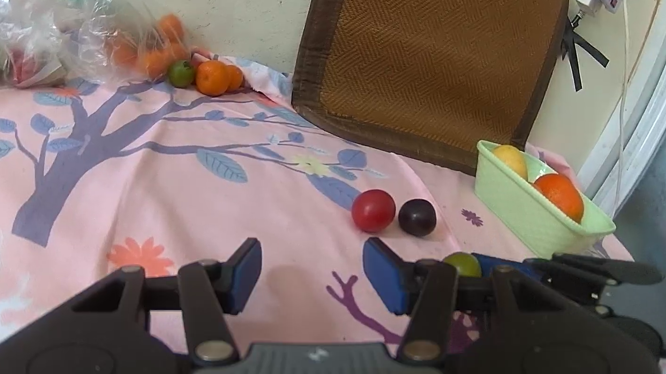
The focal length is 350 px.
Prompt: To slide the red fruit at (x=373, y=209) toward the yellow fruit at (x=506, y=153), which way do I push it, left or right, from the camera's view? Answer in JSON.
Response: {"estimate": "right"}

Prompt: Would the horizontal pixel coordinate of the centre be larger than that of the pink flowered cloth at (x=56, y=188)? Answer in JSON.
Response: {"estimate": "yes"}

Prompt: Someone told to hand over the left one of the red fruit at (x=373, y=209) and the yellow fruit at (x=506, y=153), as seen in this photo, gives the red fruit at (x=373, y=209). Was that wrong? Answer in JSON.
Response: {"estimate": "no"}

